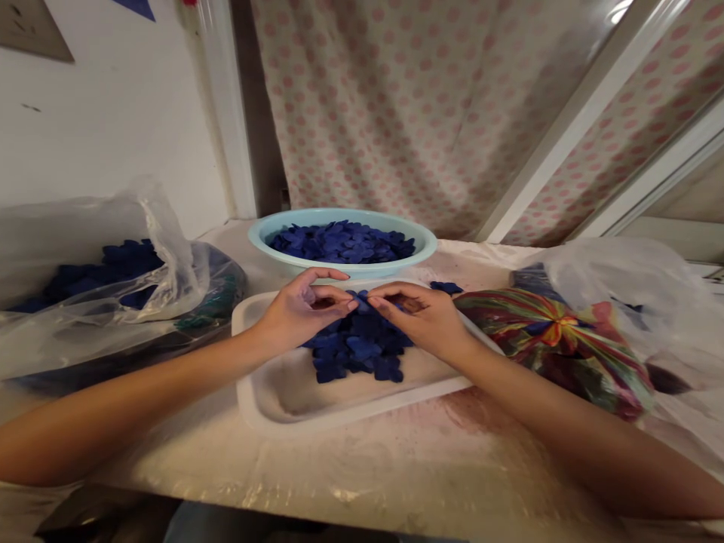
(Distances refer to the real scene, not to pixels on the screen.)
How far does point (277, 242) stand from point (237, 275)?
126 millimetres

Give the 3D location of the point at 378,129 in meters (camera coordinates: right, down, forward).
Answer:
(0.042, -0.525, 0.673)

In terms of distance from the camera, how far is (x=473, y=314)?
0.343 m

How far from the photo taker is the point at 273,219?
464mm

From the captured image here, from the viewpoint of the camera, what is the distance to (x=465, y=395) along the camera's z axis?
302 mm

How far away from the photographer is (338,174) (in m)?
0.736

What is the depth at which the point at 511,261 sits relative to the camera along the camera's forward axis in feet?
2.233

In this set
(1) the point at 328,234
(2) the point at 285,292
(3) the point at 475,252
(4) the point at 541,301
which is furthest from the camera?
(3) the point at 475,252

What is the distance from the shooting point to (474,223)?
85.9cm

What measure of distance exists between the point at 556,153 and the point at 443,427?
2.553 ft

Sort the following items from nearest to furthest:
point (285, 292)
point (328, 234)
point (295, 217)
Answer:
point (285, 292) → point (328, 234) → point (295, 217)

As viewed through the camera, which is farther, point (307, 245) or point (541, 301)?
point (307, 245)

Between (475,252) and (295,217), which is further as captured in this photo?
(475,252)

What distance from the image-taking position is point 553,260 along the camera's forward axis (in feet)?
1.392

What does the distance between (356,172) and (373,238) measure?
1.324ft

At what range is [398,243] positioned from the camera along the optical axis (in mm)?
537

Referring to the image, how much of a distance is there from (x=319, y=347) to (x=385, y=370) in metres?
0.091

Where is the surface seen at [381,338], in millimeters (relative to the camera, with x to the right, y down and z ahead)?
(25, 121, 325)

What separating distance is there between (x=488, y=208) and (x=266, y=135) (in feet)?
2.459

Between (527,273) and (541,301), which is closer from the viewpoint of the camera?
(541,301)

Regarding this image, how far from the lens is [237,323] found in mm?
263

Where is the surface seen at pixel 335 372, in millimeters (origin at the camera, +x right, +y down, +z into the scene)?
(-33, 164, 286)

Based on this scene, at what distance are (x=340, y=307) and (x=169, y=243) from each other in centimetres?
19.9
